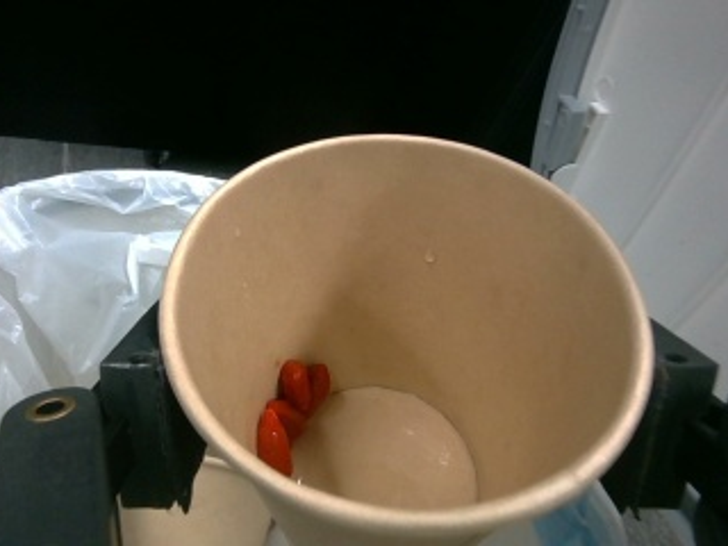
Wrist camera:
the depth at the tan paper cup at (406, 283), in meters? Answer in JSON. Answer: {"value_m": 0.128}
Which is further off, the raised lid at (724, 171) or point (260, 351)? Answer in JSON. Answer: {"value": "raised lid at (724, 171)"}
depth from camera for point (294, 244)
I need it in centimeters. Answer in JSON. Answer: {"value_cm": 10.6}
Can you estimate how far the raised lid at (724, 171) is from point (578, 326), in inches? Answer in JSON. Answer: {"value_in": 3.5}
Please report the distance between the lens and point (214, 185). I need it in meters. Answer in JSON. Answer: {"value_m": 0.194}
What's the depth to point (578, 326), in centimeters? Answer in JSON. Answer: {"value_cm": 8.5}
